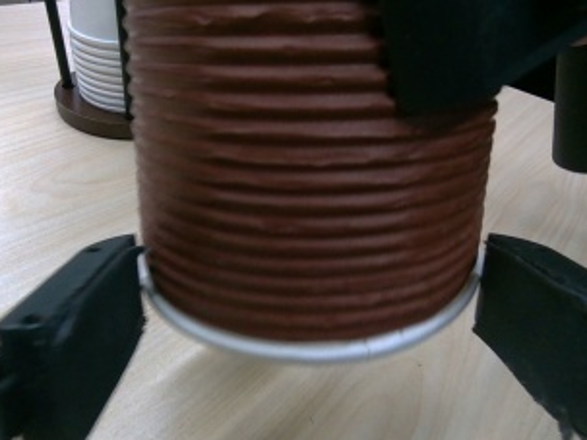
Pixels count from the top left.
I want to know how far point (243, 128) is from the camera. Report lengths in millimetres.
58 millimeters
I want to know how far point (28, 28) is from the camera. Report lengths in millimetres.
402 millimeters
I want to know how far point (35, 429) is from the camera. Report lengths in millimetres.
61 millimeters
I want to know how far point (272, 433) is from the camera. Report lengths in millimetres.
140 millimeters
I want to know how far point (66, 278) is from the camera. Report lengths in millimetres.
70 millimeters
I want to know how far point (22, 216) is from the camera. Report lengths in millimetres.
199 millimeters
